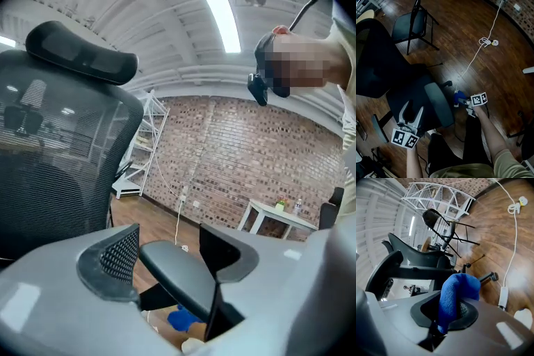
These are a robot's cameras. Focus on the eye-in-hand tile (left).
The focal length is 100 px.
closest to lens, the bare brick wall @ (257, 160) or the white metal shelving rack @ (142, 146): bare brick wall
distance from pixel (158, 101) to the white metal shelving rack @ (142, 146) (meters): 0.91
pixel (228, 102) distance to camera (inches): 61
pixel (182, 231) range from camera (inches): 56
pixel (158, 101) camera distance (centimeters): 166
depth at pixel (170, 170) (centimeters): 197
